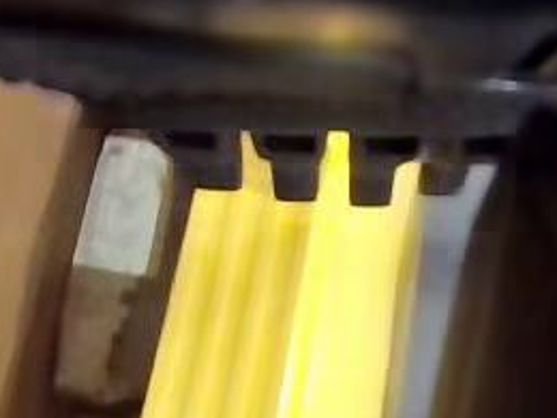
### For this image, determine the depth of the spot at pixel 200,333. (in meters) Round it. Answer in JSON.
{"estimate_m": 0.20}

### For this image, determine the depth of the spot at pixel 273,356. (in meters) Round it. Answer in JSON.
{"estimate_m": 0.20}

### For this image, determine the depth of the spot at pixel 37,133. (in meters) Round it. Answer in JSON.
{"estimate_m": 0.45}

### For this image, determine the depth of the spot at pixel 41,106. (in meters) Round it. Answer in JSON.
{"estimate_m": 0.45}

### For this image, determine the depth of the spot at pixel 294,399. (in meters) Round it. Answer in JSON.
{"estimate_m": 0.20}

